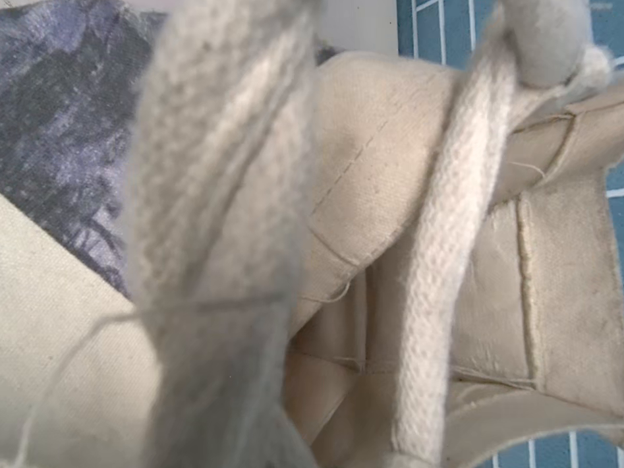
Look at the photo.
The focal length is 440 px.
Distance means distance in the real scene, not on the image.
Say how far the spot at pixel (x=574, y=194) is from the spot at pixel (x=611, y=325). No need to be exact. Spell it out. forty-five millimetres
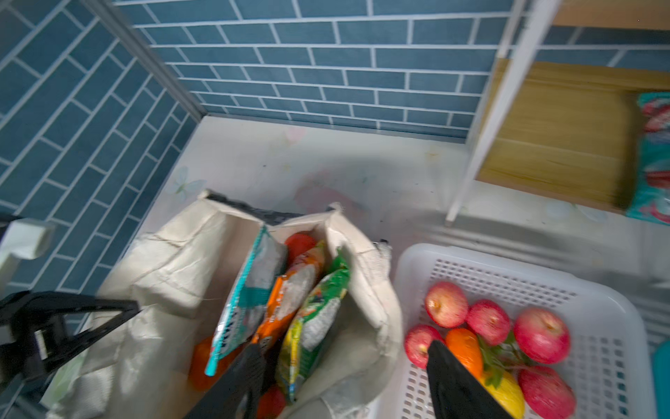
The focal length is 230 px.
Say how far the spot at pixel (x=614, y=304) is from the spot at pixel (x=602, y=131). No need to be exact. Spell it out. one hundred ninety-two millimetres
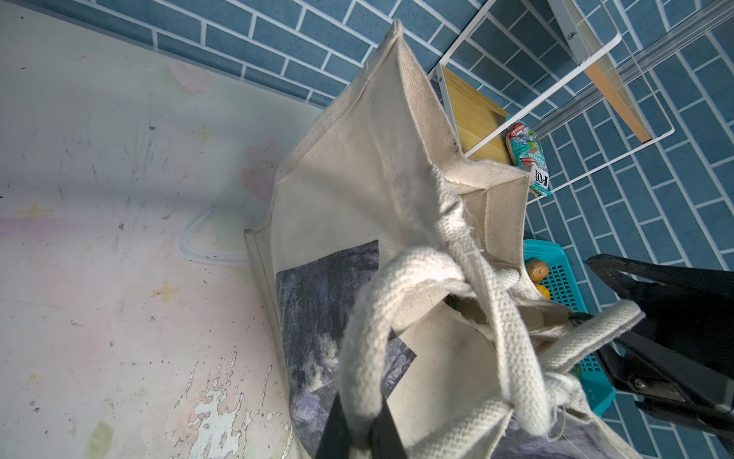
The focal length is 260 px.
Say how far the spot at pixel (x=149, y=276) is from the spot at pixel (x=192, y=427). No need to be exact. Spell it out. one hundred sixty-five millimetres
